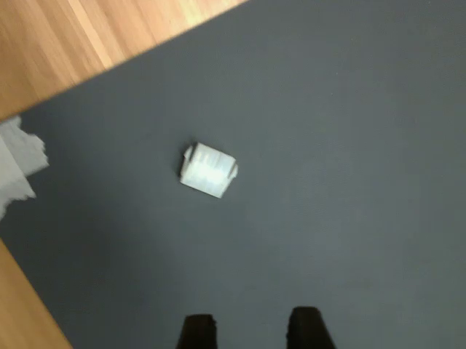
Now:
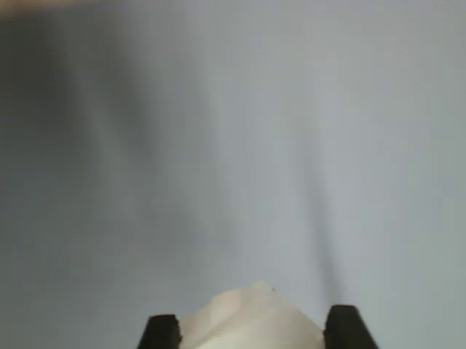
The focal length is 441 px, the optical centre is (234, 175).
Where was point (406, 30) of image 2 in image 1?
[400, 36]
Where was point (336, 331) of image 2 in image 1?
on the gripper
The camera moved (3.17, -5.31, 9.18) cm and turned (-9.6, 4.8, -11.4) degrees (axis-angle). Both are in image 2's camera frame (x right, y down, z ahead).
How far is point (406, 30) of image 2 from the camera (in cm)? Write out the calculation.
Same point in image 1: (400, 36)
Lens distortion: small
Corrected for the turn = (400, 36) rotated by (9.6, -4.8, 11.4) degrees = (400, -10)
Parallax in y = -10 - 30 = -40 px
Pixels from centre = -10 - 175 = -185 px
Depth = (focal length * move down - pixels from centre * move ahead) / parallax = (441 * (-5.31) - (-185) * 9.18) / (-40) = (-2341.71 - (-1698.3)) / (-40) = -643.41 / (-40) = 16.1 cm
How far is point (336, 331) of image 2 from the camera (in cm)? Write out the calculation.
Same point in image 1: it moves with the camera, so can't triangulate
Depth by eye: about 9.8 cm
